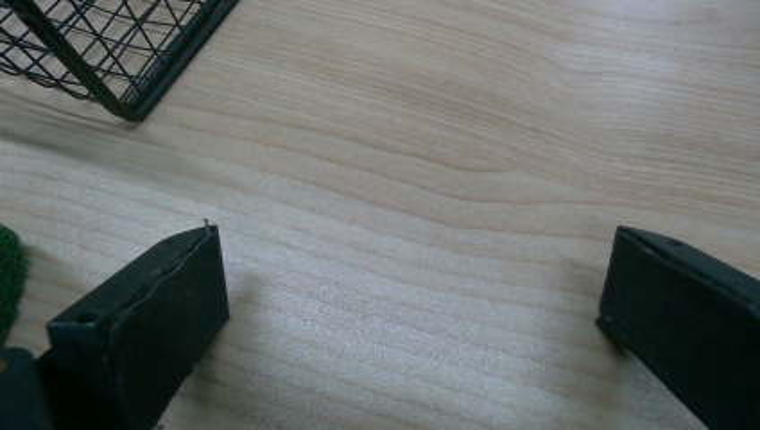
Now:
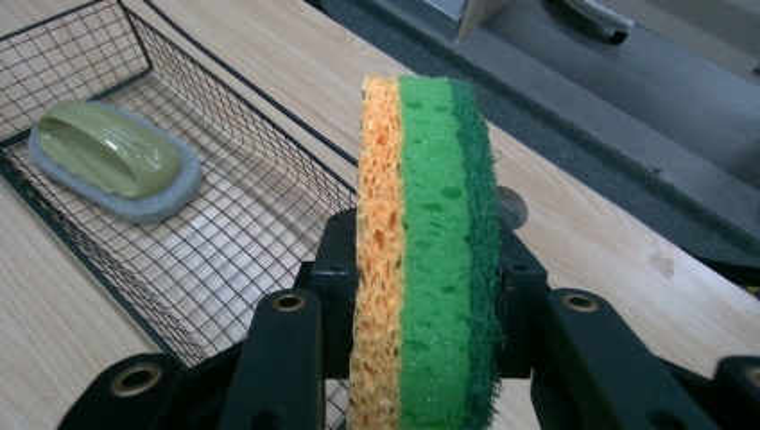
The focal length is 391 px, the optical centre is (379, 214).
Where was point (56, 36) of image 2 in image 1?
out of view
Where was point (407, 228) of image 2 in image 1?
moved
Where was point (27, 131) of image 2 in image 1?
out of view
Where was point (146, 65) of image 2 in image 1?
out of view
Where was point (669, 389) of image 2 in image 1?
on the gripper
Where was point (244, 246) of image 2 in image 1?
out of view
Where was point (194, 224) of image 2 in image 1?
out of view
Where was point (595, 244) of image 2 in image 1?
out of view
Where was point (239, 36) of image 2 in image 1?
out of view
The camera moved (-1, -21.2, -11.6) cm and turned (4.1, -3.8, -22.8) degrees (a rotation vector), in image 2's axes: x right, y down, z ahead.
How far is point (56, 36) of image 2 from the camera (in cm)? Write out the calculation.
Same point in image 1: out of view, so can't triangulate
Depth: about 40.0 cm
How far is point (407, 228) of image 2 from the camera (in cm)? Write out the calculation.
Same point in image 1: it moved, so can't triangulate
Depth: about 6.9 cm
